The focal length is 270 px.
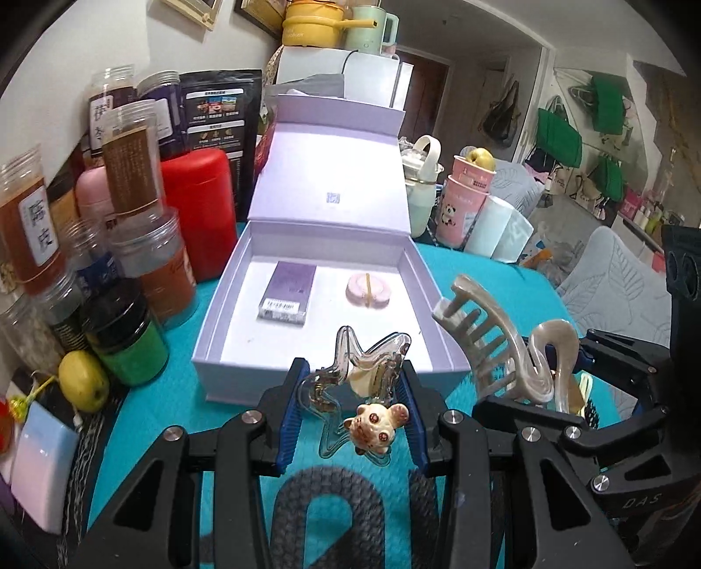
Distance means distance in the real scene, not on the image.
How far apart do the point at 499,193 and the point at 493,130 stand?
62.79 inches

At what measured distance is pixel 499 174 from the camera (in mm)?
694

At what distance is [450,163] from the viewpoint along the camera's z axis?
107.16 inches

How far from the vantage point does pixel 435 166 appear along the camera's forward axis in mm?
398

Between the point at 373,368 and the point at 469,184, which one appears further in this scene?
the point at 469,184

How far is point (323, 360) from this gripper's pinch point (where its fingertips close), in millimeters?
127

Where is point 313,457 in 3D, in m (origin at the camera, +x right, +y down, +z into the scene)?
(-0.028, 0.126, 0.181)

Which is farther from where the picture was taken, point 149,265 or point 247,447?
point 149,265

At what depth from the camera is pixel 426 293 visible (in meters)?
0.302

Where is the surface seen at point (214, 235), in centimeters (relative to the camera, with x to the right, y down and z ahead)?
(-15.8, -7.2, 28.2)

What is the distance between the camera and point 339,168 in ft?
1.230

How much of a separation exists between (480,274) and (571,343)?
1.099ft

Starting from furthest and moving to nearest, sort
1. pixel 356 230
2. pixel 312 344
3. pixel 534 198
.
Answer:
1. pixel 534 198
2. pixel 356 230
3. pixel 312 344

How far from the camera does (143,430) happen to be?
157 millimetres

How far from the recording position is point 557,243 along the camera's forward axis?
5.327 feet

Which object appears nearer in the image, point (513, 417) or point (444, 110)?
point (513, 417)

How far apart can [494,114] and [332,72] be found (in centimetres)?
167.2

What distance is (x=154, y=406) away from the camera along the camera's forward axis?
177mm

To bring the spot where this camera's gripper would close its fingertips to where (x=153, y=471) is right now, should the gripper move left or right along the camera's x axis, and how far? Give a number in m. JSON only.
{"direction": "left", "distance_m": 0.054}

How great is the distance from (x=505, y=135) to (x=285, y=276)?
2212 mm

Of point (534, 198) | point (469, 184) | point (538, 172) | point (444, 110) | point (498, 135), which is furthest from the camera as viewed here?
point (444, 110)

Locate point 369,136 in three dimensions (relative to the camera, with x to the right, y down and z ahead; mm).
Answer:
(37, -283, 415)

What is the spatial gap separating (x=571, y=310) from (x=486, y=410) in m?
0.561

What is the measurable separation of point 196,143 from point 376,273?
0.320 metres

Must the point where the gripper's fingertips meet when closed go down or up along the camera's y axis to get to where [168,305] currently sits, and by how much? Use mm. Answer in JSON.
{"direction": "up", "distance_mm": 26}

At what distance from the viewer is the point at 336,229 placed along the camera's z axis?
0.345 meters

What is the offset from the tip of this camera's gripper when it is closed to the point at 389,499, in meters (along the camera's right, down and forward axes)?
(0.031, 0.121, 0.031)
